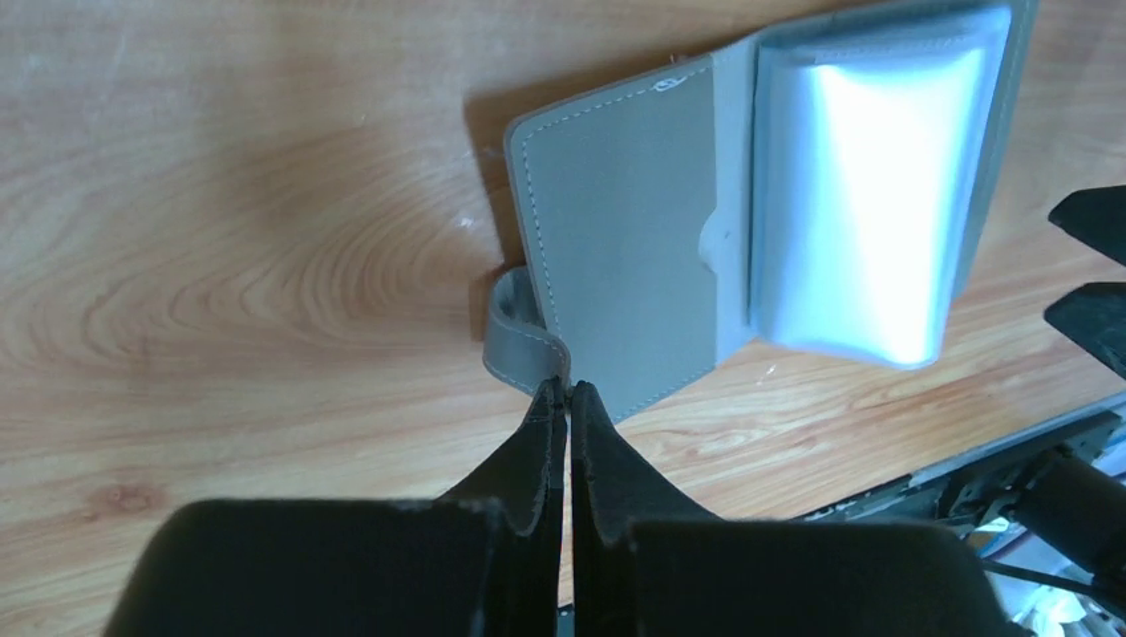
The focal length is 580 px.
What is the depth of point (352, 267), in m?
0.14
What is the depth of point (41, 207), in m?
0.11
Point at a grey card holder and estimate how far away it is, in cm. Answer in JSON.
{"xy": [721, 231], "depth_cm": 16.6}
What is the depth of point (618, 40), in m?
0.14
